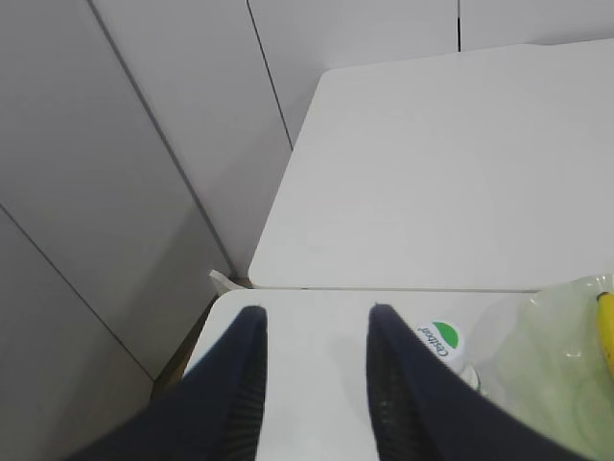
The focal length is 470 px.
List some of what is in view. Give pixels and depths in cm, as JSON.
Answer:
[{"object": "bottle cap", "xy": [441, 338], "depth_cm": 28.1}]

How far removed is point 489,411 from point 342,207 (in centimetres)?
59.7

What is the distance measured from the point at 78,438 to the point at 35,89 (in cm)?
70.9

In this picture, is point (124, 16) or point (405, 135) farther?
point (124, 16)

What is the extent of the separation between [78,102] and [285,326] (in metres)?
0.754

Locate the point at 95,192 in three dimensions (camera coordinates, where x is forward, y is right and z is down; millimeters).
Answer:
(1071, -479, -49)

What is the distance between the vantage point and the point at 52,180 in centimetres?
97.7

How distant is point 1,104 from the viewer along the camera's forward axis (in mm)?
872

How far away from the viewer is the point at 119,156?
1.120 m

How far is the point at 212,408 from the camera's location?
0.243 ft

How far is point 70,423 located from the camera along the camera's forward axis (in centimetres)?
97.3

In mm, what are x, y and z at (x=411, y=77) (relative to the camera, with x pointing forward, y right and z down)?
(912, 199, -264)

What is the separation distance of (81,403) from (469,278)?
0.883m

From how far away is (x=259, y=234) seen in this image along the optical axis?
1.443 metres

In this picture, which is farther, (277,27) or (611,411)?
(277,27)

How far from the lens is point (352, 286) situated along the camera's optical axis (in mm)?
558

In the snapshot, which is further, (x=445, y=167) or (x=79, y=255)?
(x=79, y=255)

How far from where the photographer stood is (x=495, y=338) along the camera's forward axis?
18.41 inches
